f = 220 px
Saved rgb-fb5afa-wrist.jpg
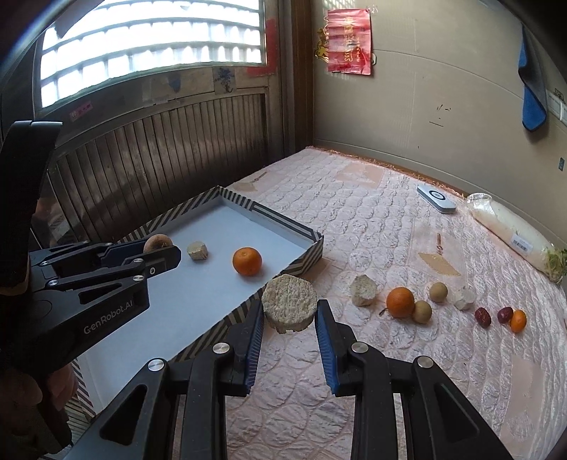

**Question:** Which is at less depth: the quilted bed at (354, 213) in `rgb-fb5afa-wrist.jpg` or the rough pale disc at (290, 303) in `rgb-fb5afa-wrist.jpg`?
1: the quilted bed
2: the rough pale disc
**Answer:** 2

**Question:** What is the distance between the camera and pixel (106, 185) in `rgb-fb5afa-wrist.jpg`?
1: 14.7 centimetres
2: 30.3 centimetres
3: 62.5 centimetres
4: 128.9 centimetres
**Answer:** 2

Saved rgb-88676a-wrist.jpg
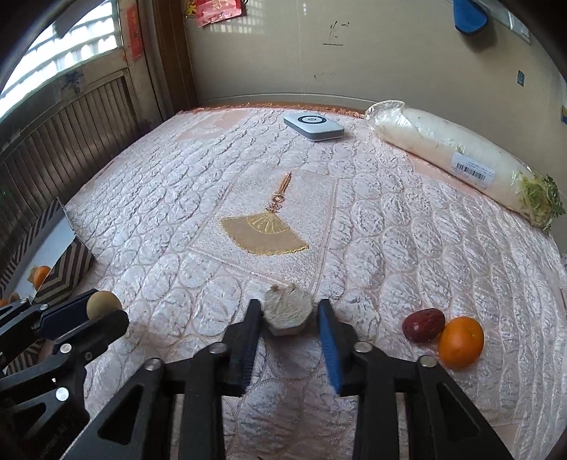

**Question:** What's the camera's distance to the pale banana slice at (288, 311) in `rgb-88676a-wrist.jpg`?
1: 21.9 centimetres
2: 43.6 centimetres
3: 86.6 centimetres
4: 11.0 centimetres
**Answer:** 4

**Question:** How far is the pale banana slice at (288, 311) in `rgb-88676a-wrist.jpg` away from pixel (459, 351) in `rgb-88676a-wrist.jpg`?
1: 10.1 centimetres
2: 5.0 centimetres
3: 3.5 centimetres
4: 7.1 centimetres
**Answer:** 1

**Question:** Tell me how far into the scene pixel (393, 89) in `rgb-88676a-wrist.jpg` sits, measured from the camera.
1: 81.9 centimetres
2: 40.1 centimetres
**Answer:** 2

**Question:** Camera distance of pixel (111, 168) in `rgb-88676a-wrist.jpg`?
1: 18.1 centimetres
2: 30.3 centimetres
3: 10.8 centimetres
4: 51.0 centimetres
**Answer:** 2

